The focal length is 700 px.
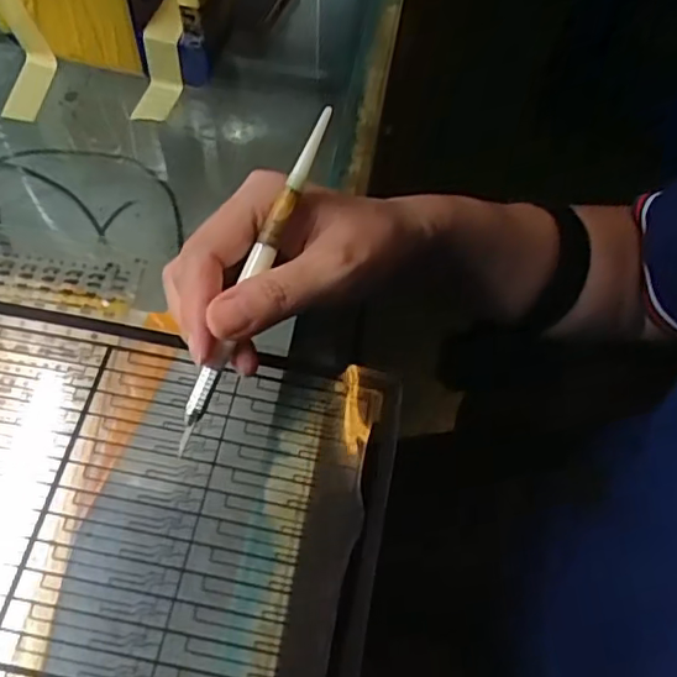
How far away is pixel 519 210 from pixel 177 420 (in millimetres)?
211

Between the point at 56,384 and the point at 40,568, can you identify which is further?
the point at 56,384

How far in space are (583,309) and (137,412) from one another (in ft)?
0.84

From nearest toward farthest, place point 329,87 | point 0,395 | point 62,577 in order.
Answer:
point 62,577, point 0,395, point 329,87

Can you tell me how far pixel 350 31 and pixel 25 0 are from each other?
13.13 inches

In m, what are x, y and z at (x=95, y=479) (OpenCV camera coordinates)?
(-0.101, 0.059, 0.291)

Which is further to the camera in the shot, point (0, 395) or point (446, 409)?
point (446, 409)

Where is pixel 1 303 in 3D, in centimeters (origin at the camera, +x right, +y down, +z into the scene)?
(-16.0, -1.7, 33.2)

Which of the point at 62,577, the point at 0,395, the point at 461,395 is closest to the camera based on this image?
the point at 62,577

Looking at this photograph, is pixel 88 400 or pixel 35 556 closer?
pixel 35 556

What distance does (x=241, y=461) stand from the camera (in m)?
0.30

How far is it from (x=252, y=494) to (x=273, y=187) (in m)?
0.13

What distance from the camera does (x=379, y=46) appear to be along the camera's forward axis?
1.479 feet

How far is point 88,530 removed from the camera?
0.28 metres

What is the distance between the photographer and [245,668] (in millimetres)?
260

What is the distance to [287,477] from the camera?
11.78 inches

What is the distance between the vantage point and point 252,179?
0.29 m

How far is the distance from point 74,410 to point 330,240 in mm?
134

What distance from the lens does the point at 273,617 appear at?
0.889ft

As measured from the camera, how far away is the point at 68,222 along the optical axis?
1.997 feet

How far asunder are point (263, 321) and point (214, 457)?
0.228ft

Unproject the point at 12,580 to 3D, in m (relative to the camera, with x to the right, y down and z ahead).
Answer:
(-0.125, 0.093, 0.268)

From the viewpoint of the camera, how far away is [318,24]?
2.092 feet
